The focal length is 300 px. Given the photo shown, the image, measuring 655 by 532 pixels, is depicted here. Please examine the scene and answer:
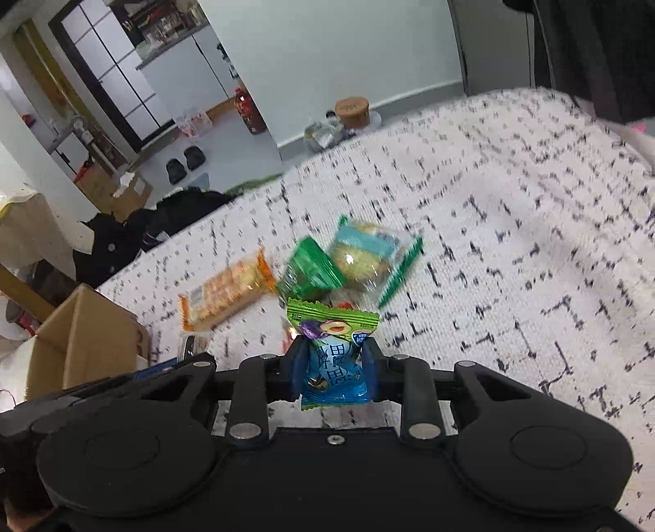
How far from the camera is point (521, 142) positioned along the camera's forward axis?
0.241 meters

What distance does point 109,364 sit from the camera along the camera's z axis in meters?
0.206

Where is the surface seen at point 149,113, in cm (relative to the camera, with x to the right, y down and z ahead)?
(-178.1, -149.4, 224.2)

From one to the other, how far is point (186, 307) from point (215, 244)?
0.090 m

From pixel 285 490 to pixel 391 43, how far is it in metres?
1.349

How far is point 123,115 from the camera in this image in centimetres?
214.9

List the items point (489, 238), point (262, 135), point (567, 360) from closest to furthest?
point (567, 360) < point (489, 238) < point (262, 135)

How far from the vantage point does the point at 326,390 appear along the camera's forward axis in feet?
0.409

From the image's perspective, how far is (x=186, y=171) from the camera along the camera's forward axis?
162.0 centimetres

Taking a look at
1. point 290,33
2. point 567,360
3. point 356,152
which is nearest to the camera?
point 567,360

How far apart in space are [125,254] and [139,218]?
20.1 centimetres

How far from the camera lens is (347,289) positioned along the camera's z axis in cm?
21.5

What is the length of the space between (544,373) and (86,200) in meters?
1.934

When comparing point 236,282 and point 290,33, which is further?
point 290,33

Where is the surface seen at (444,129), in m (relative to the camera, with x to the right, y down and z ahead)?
(0.112, -0.143, 0.276)

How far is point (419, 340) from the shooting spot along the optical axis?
0.190 metres

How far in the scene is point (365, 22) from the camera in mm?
889

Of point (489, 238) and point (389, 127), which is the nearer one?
point (489, 238)

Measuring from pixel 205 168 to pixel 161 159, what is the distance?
2.779 ft

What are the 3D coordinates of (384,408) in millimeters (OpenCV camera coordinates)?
(30, 86, 174)

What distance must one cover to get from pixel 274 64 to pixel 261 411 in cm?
125.0

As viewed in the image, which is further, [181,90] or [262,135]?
[181,90]

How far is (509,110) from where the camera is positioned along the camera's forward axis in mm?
265
